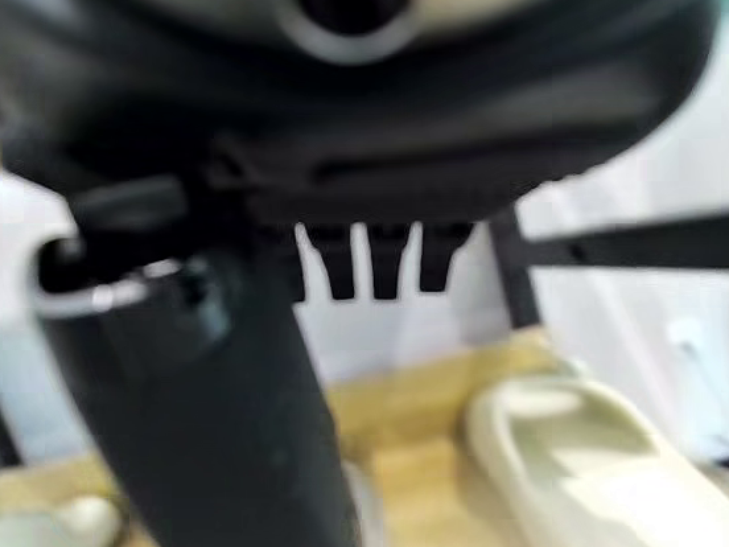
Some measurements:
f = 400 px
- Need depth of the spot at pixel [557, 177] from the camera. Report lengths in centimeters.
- 6.2 centimeters
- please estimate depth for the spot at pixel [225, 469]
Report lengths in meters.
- 0.069 meters
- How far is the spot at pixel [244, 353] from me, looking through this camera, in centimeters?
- 6.6 centimeters
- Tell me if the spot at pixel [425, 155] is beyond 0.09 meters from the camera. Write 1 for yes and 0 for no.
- 0
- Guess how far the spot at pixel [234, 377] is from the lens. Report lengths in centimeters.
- 6.4 centimeters
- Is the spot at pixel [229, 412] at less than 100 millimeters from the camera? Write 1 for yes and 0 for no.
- 1
